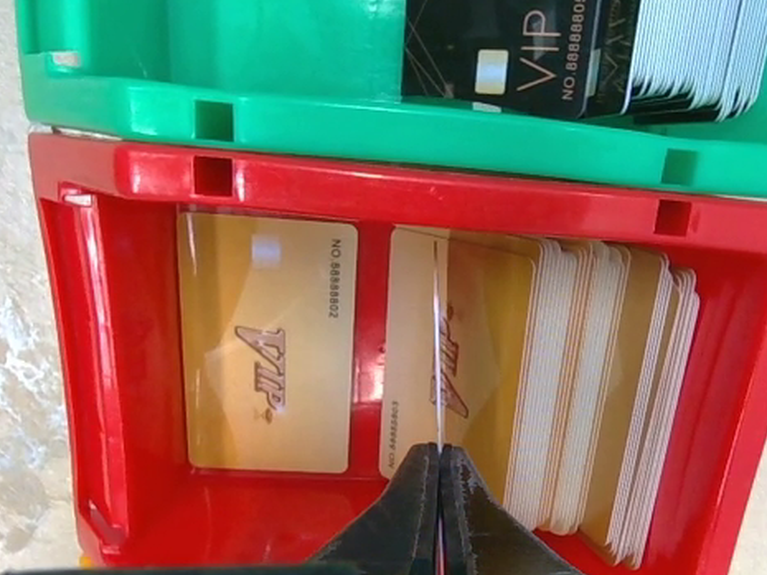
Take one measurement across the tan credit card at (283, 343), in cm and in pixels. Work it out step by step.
True size ~ 5.3 cm
Edges: (184, 340), (352, 346)
Size in the image = sqrt((352 - 184)**2 + (346 - 340)**2) = 168 px
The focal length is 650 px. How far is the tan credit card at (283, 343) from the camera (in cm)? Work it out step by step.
Depth = focal length * true size / size in the image = 650 * 5.3 / 168 = 20.5 cm
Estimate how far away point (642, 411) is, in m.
0.17
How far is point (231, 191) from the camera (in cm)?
12.1
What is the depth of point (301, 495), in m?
0.22
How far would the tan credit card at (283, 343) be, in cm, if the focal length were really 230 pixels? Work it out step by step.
Depth = focal length * true size / size in the image = 230 * 5.3 / 168 = 7.3 cm
